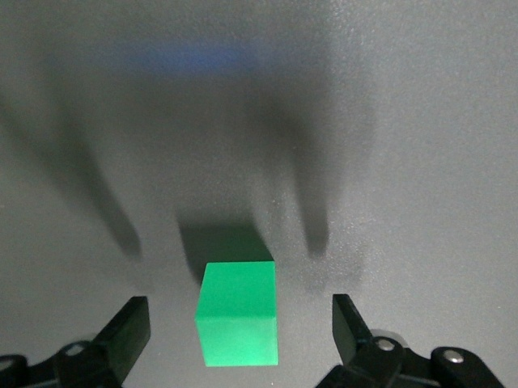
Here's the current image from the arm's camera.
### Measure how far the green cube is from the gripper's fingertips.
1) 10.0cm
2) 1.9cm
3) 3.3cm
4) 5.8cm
3

